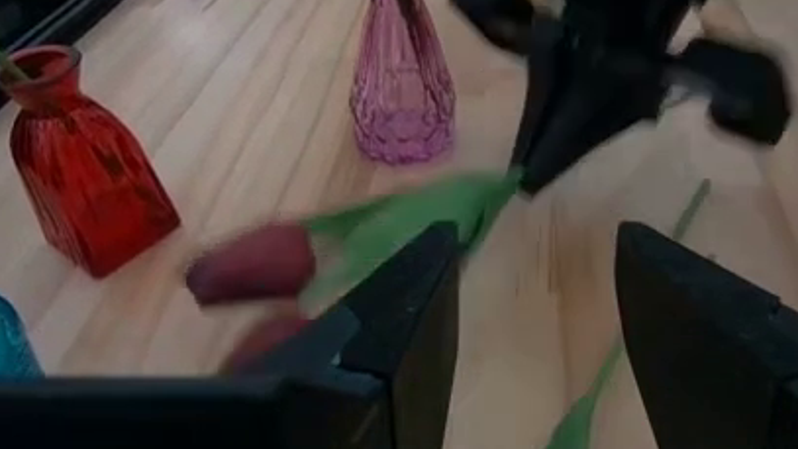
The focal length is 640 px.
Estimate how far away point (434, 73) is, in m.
0.39
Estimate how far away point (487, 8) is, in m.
0.35
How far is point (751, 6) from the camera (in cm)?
59.4
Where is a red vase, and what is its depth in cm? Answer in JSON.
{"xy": [102, 206], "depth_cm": 32.6}
